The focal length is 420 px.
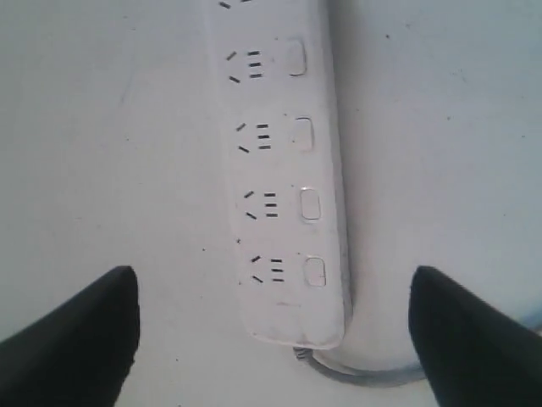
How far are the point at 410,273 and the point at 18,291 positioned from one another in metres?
0.366

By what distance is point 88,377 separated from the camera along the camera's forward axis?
0.296 ft

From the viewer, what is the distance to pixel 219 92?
250mm

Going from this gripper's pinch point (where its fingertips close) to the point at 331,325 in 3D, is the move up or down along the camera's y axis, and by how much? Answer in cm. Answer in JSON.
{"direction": "down", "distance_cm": 5.1}

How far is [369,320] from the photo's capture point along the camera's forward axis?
0.270m

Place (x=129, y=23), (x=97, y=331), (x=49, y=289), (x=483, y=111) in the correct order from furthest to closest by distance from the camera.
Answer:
(x=49, y=289), (x=129, y=23), (x=483, y=111), (x=97, y=331)

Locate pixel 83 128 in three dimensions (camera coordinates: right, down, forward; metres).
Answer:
(-0.153, -0.046, 0.344)

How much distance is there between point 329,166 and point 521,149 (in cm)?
10.0

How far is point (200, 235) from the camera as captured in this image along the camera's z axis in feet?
1.031

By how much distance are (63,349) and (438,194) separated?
0.214 m

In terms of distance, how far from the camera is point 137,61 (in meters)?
0.313

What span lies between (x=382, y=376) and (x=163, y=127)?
229mm

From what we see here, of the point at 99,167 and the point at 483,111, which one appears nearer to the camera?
the point at 483,111

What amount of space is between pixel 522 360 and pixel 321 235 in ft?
0.552

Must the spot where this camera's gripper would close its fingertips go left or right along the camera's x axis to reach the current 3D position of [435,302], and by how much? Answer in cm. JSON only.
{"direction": "right", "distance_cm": 3.9}

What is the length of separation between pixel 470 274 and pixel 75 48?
327 millimetres

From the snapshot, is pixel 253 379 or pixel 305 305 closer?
pixel 305 305

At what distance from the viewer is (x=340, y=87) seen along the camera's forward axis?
253mm

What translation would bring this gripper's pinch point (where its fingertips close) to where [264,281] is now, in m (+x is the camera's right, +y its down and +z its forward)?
(-0.005, 0.028, 0.140)

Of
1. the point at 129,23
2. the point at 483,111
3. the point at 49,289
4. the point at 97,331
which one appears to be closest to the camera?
the point at 97,331

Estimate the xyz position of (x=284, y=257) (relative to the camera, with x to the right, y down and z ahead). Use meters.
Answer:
(0.009, 0.044, 0.251)

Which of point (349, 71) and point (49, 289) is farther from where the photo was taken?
point (49, 289)

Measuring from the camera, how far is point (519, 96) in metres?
0.219

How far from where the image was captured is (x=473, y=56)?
0.224 metres

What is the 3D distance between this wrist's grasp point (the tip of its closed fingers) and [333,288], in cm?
13.2

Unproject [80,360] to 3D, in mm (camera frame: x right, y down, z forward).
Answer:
(-39, 36, 86)

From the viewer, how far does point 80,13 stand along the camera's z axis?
32.8cm
